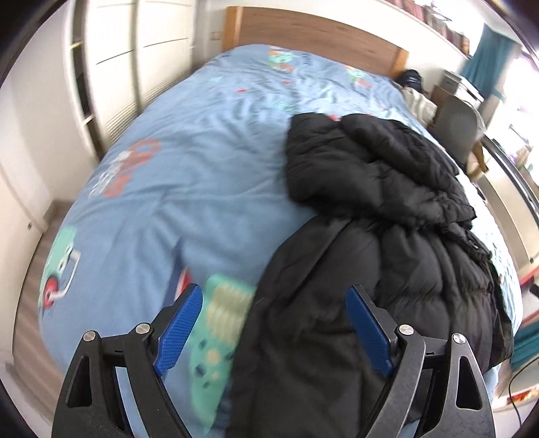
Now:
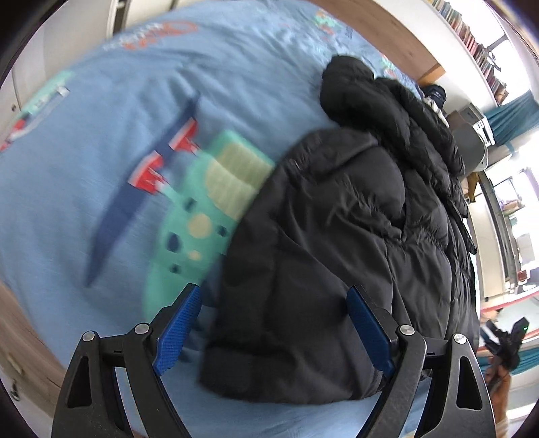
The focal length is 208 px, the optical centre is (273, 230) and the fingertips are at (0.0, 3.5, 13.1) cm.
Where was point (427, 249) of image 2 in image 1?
[407, 317]
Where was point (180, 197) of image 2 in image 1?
[194, 340]
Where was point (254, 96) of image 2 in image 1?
[223, 224]
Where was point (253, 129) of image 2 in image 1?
[230, 263]
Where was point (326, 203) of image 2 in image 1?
[290, 330]
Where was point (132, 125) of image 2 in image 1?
[143, 286]
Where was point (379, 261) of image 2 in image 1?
[344, 358]
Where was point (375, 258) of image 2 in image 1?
[340, 357]
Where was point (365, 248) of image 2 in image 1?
[329, 352]
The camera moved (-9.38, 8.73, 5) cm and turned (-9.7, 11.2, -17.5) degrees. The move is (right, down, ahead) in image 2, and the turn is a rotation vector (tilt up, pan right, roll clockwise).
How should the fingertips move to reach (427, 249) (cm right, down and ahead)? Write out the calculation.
Match in image 1: (407, 317)
Lens distortion: too large to triangulate
Depth by eye: about 19.5 cm
Right of the camera: about 18.2 cm
Down from the camera: about 2.2 cm
Offset = (right, down, depth) - fingertips = (18.2, 2.2, 19.5) - (0.0, 3.5, 13.1) = (18.2, -1.3, 6.4) cm
Between the fingers? no
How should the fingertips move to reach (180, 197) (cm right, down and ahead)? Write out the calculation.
Match in image 1: (194, 340)
Lens distortion: too large to triangulate
Depth by eye: about 16.1 cm
Right of the camera: about -7.8 cm
Down from the camera: about -2.8 cm
Offset = (right, down, depth) - fingertips = (-7.8, -2.8, 16.1) - (0.0, 3.5, 13.1) = (-7.8, -6.3, 3.0) cm
Between the fingers? no
